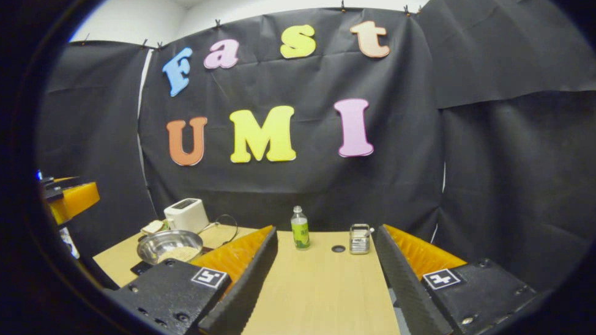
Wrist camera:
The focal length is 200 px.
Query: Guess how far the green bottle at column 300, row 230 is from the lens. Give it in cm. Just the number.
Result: 70.2
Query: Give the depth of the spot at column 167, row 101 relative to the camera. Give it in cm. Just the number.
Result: 93.7
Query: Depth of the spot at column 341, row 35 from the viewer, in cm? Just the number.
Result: 80.7
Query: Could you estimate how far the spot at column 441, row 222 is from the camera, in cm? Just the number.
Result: 77.5
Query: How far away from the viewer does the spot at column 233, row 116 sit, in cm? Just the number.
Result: 100.8
